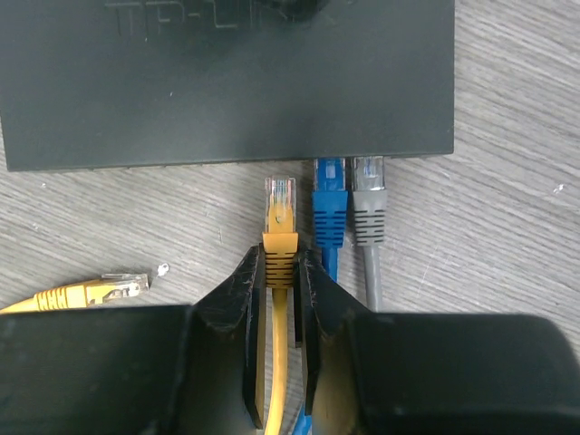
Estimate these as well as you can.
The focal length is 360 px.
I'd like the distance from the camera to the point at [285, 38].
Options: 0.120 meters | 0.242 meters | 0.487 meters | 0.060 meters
0.120 meters

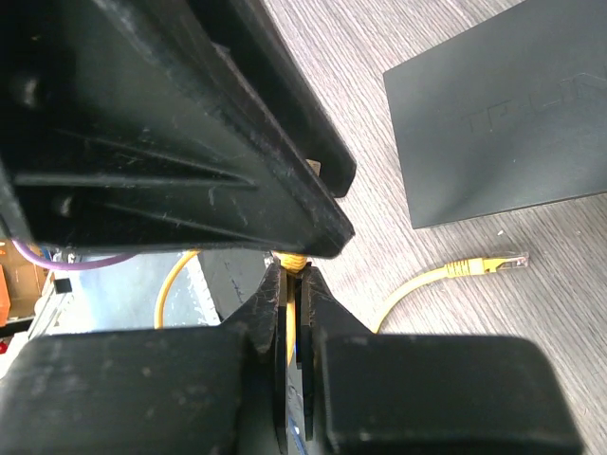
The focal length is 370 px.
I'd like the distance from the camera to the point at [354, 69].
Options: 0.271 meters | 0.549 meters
0.271 meters

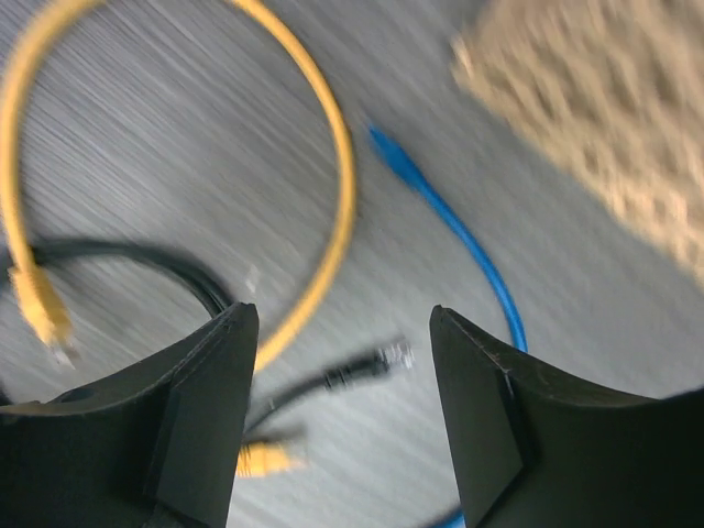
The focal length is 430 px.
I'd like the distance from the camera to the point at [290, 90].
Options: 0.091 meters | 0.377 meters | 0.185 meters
0.185 meters

